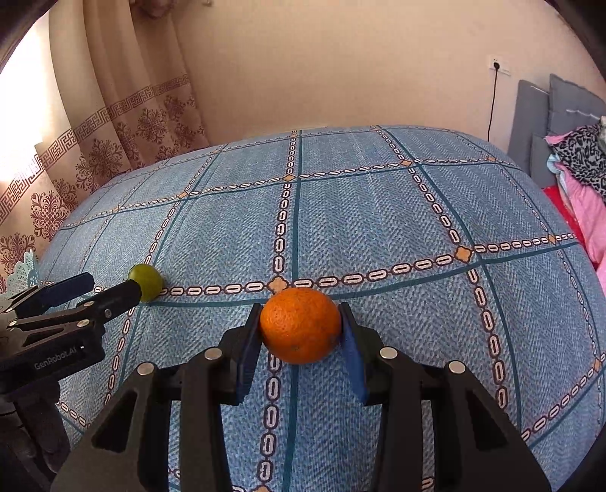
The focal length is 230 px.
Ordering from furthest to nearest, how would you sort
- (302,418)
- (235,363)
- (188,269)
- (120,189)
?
(120,189), (188,269), (302,418), (235,363)

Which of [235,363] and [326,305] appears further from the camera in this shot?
[326,305]

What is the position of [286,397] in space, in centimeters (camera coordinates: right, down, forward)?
(-0.7, 7.6, 10.3)

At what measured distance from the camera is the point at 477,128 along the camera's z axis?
0.841 m

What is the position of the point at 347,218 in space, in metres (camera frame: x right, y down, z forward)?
(0.036, -0.024, 0.178)

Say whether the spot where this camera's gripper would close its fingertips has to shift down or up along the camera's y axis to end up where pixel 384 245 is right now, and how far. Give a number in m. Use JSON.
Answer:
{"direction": "up", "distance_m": 0.039}

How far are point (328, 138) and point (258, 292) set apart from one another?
0.243 meters

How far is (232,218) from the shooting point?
200 millimetres

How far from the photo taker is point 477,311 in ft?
0.349

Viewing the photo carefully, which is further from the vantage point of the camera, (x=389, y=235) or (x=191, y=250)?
(x=191, y=250)

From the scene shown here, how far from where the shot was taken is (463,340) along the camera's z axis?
0.100m

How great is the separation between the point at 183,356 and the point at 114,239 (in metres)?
0.184

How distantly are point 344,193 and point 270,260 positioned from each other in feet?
0.300

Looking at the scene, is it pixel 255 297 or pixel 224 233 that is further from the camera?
pixel 224 233

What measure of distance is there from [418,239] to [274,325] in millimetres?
115

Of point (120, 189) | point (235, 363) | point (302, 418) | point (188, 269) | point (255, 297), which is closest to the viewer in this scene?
point (235, 363)

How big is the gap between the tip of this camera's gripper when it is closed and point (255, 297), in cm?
3.4

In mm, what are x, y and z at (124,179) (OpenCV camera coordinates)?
(-349, -139, 350)

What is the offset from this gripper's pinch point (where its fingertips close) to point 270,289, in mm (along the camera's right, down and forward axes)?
(-20, -11, 17)

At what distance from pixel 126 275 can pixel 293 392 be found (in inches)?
7.21

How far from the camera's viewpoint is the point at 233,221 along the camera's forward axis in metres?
0.197

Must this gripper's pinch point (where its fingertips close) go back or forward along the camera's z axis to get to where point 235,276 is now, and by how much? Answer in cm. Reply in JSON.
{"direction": "forward", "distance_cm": 2.9}

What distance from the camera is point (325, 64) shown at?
75.0cm

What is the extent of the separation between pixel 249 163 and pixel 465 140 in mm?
312

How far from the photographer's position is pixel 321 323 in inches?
3.75

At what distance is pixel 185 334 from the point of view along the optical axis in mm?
133

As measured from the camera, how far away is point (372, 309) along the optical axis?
12.7cm
